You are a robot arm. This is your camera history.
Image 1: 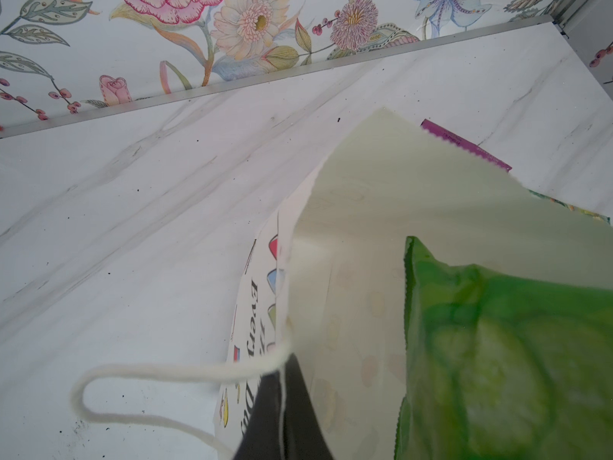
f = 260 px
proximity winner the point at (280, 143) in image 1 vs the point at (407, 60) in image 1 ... The point at (280, 143) in image 1.
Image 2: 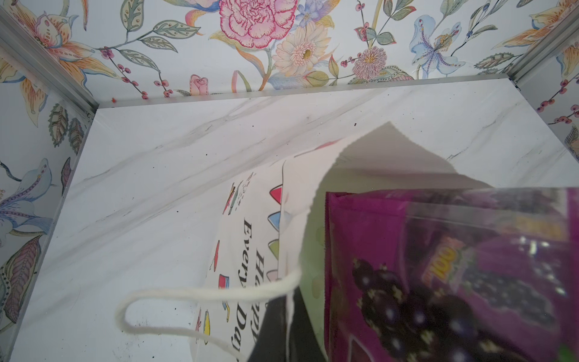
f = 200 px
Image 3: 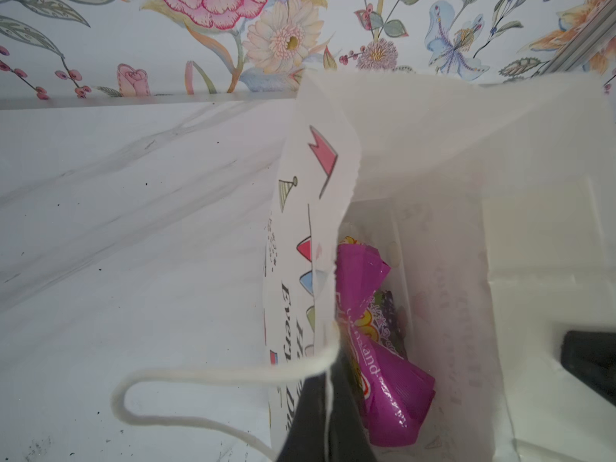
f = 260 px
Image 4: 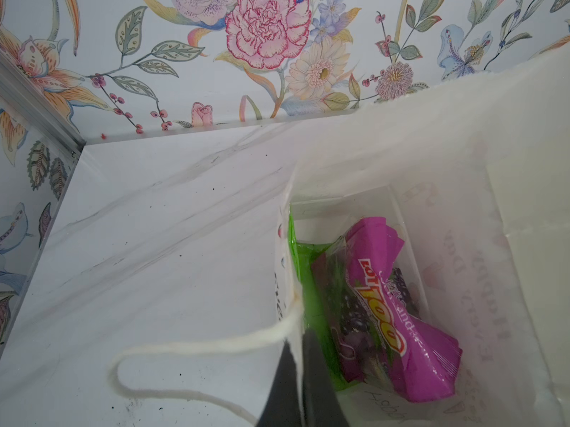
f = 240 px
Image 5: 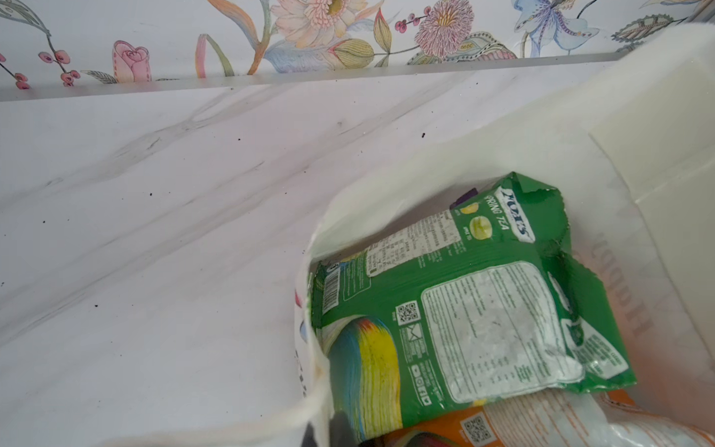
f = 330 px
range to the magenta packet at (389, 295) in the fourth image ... 169 mm.
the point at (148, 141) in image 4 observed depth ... 525 mm.
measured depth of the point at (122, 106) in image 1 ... 448 mm.
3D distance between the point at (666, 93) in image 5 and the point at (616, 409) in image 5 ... 129 mm.
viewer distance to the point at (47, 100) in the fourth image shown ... 485 mm.
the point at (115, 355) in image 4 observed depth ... 333 mm.
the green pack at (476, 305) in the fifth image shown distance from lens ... 170 mm.
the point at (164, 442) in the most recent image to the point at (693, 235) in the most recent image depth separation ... 108 mm.
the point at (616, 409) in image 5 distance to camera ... 143 mm.
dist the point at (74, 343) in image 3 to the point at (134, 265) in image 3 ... 96 mm.
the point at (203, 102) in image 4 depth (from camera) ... 528 mm.
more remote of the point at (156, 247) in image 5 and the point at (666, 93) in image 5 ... The point at (156, 247) in image 5.
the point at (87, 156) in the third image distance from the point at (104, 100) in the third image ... 126 mm.
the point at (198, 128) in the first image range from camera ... 429 mm.
